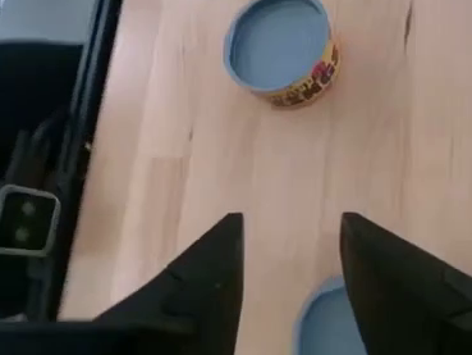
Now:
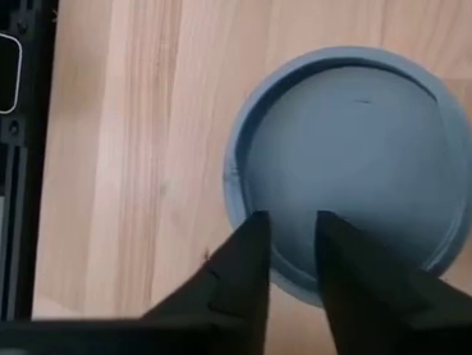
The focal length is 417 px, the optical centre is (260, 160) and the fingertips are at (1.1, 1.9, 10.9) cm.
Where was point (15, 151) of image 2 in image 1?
[39, 283]
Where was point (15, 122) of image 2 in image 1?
[41, 260]
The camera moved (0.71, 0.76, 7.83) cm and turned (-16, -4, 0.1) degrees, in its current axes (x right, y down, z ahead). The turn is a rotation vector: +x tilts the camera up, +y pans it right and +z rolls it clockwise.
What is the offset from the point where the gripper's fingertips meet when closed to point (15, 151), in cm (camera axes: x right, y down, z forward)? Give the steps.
Match in image 1: (39, 283)
Lens distortion: small
With the camera's turn undone = (39, 283) rotated by (16, 4, -0.1) degrees = (83, 161)
Shift in x = 83 − 15 = 68 px
Pixels from centre = 83 − 260 = -177 px
Depth = (focal length × move right − pixels from centre × move ahead) ÷ shift = (417 × 0.71 − (-177) × 7.83) ÷ 68 = (296.07 − (-1385.91)) ÷ 68 = 1681.98 ÷ 68 = 24.7 cm
Right of the camera = (x − centre x) × depth ÷ focal length = (15 − 260) × 24.7 ÷ 417 = -14.5 cm
Down from the camera = (y − centre y) × depth ÷ focal length = (151 − 160) × 24.7 ÷ 417 = -0.5 cm
Offset = (right, down, depth) − fingertips = (-14.5, -0.5, 24.7) − (1.1, 1.9, 10.9) = (-15.6, -2.4, 13.8) cm
Is that point where the fingertips would close? no
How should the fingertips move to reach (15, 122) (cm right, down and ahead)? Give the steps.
Match in image 1: (41, 260)
Lens distortion: small
With the camera's turn undone = (41, 260) rotated by (16, 4, -0.1) degrees = (82, 141)
Shift in x = 82 − 15 = 67 px
Pixels from centre = 82 − 260 = -178 px
Depth = (focal length × move right − pixels from centre × move ahead) ÷ shift = (417 × 0.71 − (-178) × 7.83) ÷ 67 = (296.07 − (-1393.74)) ÷ 67 = 1689.81 ÷ 67 = 25.2 cm
Right of the camera = (x − centre x) × depth ÷ focal length = (15 − 260) × 25.2 ÷ 417 = -14.8 cm
Down from the camera = (y − centre y) × depth ÷ focal length = (122 − 160) × 25.2 ÷ 417 = -2.3 cm
Offset = (right, down, depth) − fingertips = (-14.8, -2.3, 25.2) − (1.1, 1.9, 10.9) = (-15.9, -4.2, 14.3) cm
Is that point where the fingertips would close? no
